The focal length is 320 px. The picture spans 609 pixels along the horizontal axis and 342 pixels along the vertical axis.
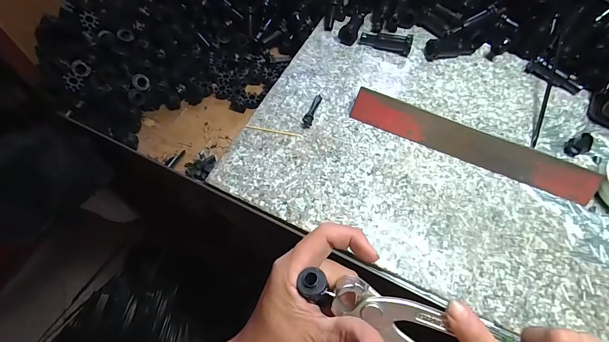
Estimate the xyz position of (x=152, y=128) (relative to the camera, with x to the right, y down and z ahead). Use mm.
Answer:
(-178, -50, 376)

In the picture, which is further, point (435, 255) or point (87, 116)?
point (87, 116)

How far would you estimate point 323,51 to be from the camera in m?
0.42

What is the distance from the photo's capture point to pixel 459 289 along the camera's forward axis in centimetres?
28.4

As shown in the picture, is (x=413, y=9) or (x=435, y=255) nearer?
(x=435, y=255)

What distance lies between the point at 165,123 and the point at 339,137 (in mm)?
208

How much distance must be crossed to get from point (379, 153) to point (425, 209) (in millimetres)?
76

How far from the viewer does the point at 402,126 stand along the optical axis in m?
0.36

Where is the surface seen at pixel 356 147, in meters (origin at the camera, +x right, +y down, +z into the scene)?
(0.057, -0.025, 0.351)

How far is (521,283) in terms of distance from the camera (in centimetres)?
29.3

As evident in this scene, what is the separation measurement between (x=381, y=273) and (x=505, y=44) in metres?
0.36

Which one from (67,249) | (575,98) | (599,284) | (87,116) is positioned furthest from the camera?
(67,249)

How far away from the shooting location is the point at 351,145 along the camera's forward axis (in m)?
0.35

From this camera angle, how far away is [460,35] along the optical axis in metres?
0.43

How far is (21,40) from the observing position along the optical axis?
35.0cm

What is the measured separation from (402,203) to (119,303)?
0.94 metres

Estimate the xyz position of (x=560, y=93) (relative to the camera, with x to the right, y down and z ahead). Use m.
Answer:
(0.330, -0.100, 0.413)

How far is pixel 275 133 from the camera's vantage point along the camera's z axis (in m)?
0.35

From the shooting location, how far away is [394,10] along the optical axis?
1.404ft

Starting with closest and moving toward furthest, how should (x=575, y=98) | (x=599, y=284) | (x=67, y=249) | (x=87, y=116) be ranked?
(x=599, y=284), (x=87, y=116), (x=575, y=98), (x=67, y=249)

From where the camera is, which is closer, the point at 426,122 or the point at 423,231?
the point at 423,231

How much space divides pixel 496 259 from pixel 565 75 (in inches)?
10.86

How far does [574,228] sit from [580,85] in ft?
0.69
